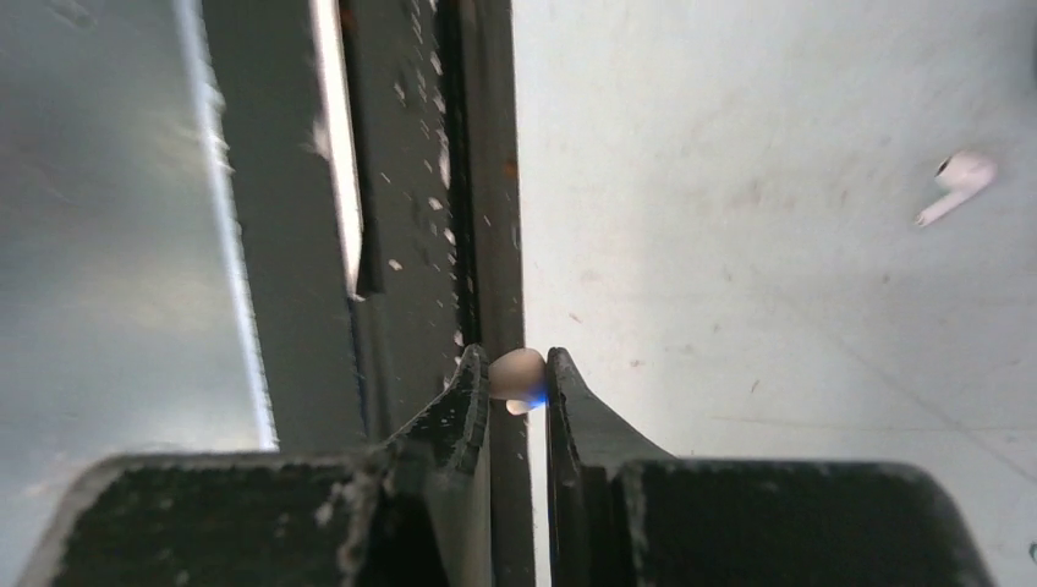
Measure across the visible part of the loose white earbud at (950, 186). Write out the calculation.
Actual span ≈ 1.8 cm
Endpoints: (938, 170), (963, 203)
Apparent span = √((963 − 938)² + (203 − 170)²) = 41 px
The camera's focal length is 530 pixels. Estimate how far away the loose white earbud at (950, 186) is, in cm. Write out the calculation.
Distance = focal length × actual span / apparent span = 530 × 1.8 / 41 = 23.3 cm
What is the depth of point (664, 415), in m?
0.27
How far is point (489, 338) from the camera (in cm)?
28.0
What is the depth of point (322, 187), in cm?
26.4
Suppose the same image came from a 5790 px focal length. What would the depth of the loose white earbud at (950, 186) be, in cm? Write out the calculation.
Distance = focal length × actual span / apparent span = 5790 × 1.8 / 41 = 254.2 cm
